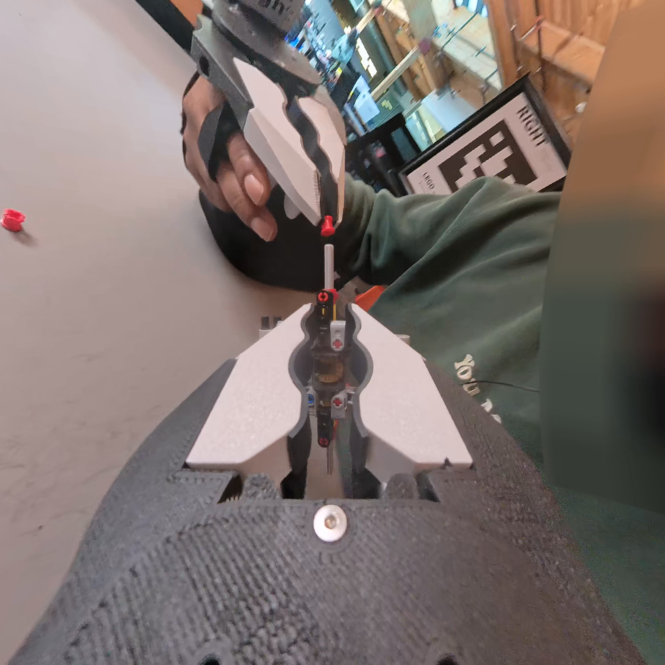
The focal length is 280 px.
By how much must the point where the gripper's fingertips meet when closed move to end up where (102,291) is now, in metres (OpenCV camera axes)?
(-0.133, -0.009, 0.009)

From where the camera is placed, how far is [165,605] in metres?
0.041

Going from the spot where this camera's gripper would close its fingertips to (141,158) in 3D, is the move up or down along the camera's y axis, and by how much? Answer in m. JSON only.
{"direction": "up", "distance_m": 0.135}

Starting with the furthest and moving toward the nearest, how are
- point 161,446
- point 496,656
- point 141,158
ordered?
point 141,158, point 161,446, point 496,656

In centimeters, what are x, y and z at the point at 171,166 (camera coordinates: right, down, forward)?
(-15.3, -15.8, 26.5)

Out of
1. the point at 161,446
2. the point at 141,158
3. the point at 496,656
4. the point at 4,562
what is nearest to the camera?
the point at 496,656

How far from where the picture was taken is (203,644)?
38 millimetres

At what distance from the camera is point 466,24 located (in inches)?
175.72

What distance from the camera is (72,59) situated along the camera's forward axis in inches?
9.11

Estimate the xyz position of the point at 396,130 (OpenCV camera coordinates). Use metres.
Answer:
(0.249, -0.787, 1.089)

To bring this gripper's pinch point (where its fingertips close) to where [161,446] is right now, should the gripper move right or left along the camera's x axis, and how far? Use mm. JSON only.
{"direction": "left", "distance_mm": 41}

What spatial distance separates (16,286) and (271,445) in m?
0.157

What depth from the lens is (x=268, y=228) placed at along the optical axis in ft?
0.575

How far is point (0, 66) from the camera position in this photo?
0.179m

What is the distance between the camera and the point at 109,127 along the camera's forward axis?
22.7cm

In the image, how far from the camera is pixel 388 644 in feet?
0.125

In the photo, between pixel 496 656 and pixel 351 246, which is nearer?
pixel 496 656

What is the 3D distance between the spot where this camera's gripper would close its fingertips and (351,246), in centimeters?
27.7

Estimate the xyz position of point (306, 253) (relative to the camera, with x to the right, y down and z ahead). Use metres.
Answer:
(-0.034, -0.102, 0.361)

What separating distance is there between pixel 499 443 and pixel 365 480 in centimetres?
15.6

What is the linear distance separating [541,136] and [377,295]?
114.3 centimetres

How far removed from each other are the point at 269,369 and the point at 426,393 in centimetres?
4.9

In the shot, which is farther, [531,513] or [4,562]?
[4,562]

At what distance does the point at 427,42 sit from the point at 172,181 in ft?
22.553

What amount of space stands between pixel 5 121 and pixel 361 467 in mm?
272

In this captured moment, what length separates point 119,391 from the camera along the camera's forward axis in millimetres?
144
